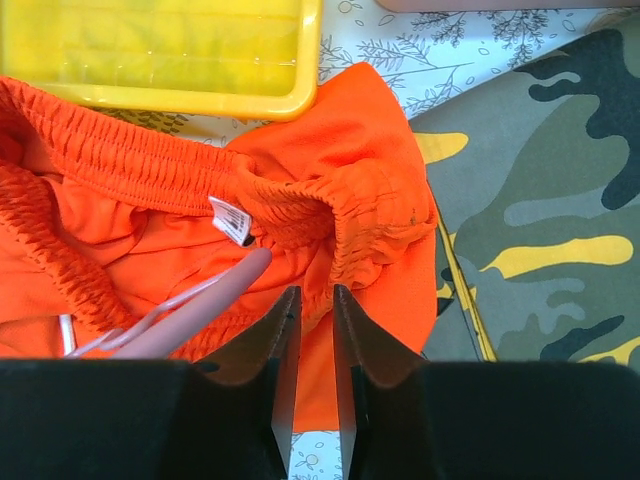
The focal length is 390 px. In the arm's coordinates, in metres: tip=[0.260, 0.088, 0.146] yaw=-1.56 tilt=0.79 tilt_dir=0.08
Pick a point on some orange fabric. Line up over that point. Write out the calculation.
Orange fabric: pixel (107, 234)
Spot straight below the gripper: (327, 266)
Gap right in the image ≈ -0.133 m
Gap up in the image ≈ 0.017 m
Image right, in the arm's axes = (cos(yaw), sin(yaw)) = (cos(-1.56), sin(-1.56)) = (0.011, -1.000)
Image up, in the arm's axes = (-sin(yaw), cos(yaw)) = (1.000, 0.011)
Move = gap right × image right + gap up × image up = -0.133 × (0.011, -1.000) + 0.017 × (1.000, 0.011) = (0.016, 0.133) m
Goal = tip + move = (0.260, 0.088) + (0.016, 0.133) = (0.276, 0.221) m
Length of the move = √(0.016² + 0.133²) = 0.134 m
Lined up before the move (within 0.02 m)? 0.134 ≥ 0.02, so no
